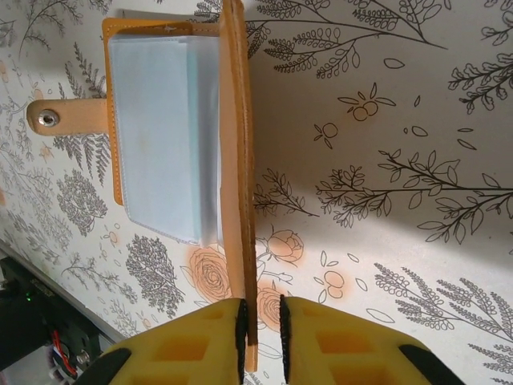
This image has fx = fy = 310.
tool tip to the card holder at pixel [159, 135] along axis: 3 in
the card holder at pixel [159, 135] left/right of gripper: Left
